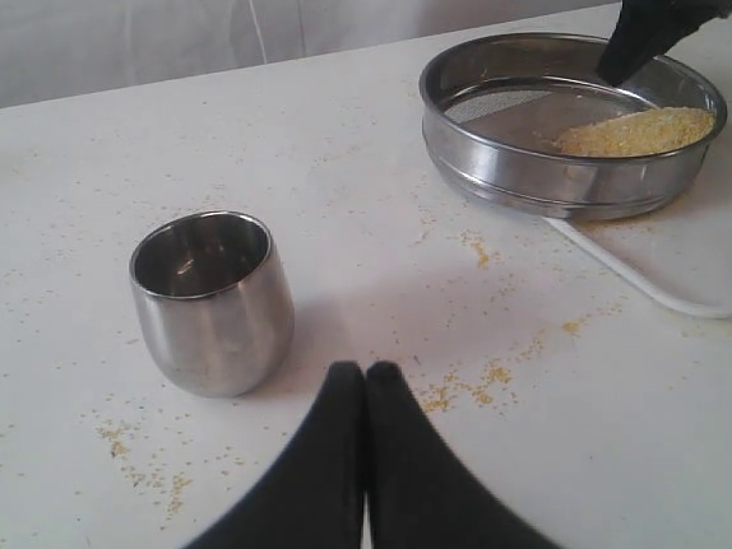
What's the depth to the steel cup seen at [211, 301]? 26.3 cm
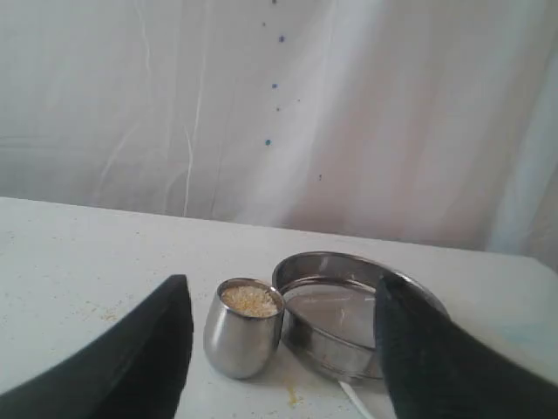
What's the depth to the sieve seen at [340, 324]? 52.8 cm
